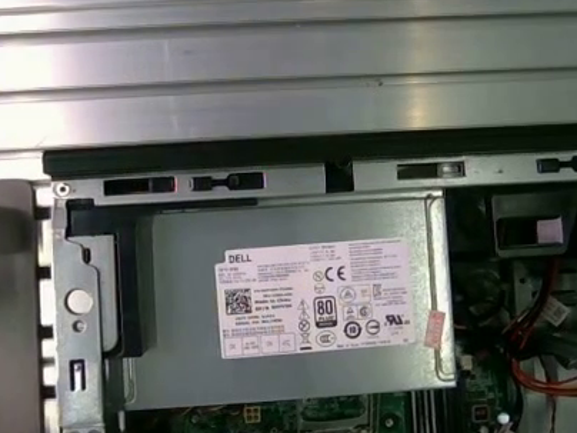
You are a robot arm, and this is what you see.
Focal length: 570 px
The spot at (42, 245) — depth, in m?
0.362

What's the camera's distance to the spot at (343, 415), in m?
0.362

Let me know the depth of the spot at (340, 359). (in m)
0.224

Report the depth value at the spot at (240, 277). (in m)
0.221

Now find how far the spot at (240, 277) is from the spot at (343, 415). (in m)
0.183

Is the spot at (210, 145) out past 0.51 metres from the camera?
No.

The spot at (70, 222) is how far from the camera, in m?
0.203

